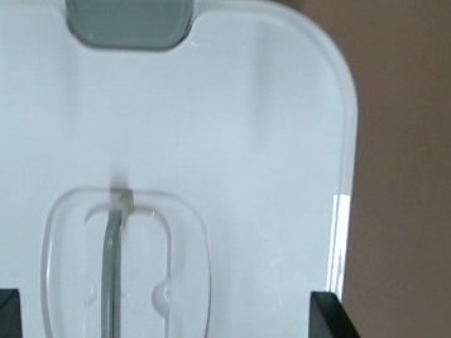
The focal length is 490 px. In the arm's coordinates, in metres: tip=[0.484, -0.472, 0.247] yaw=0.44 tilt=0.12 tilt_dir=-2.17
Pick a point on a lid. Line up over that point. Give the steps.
Lid: at (143, 146)
Where the gripper would land: (196, 218)
Error right in the image ≈ -0.027 m
Error up in the image ≈ 0.041 m
Image right, in the arm's axes = (cos(yaw), sin(yaw)) = (cos(0.44), sin(0.44)) = (0.905, 0.426)
Image up, in the arm's axes = (-sin(yaw), cos(yaw)) = (-0.426, 0.905)
Move = error right × image right + error up × image up = -0.027 × (0.905, 0.426) + 0.041 × (-0.426, 0.905) = (-0.042, 0.026) m
New position = tip + move = (0.484, -0.472) + (-0.042, 0.026) = (0.442, -0.446) m
Distance to move = √((-0.042)² + 0.026²) = 0.049 m
Lined up to begin with (within 0.02 m)? 0.049 ≥ 0.02, so no
